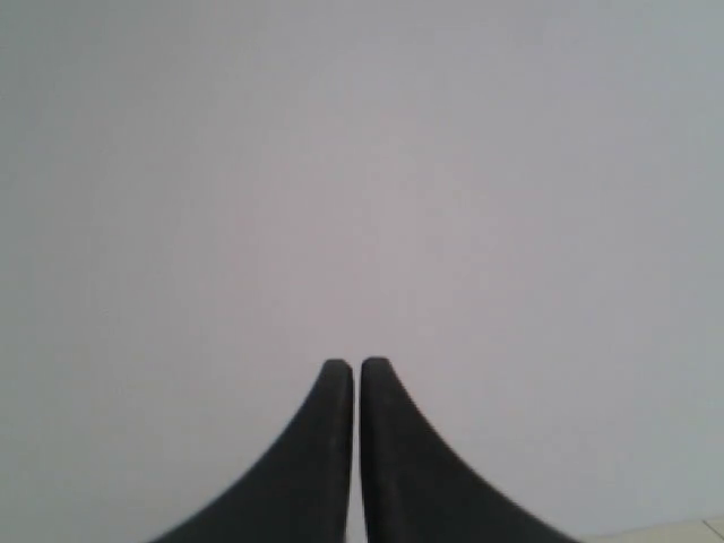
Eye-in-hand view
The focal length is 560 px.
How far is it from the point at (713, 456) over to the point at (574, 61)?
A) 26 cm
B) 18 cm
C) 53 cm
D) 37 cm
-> C)
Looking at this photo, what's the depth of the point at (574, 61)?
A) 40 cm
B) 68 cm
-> B)
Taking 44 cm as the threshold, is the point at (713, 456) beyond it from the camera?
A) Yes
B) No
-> A)
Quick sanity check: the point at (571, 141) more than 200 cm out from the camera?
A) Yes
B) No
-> B)
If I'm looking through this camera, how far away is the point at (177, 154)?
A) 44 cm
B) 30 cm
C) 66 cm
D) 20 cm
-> C)
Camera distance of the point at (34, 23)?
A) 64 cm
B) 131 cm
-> A)
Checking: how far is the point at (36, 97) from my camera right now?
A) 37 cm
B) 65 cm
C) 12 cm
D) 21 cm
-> B)
